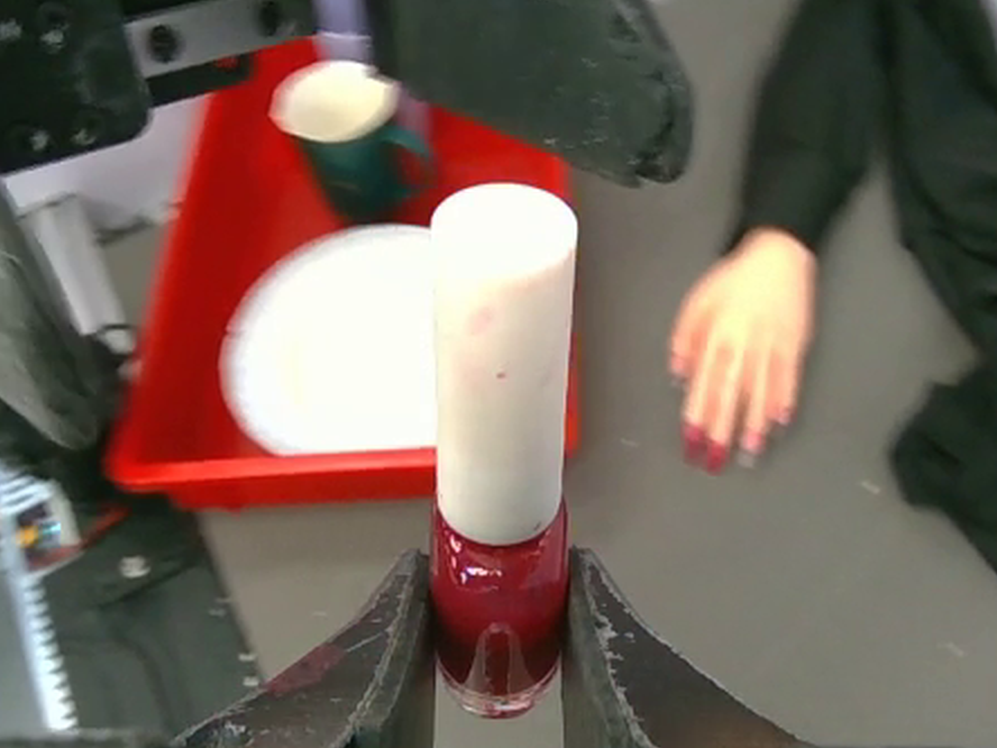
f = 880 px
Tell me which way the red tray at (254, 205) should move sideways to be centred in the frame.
right
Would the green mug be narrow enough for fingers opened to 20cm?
yep
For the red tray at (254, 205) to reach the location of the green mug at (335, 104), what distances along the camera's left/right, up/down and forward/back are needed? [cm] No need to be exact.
right: 9cm; up: 5cm; back: 10cm
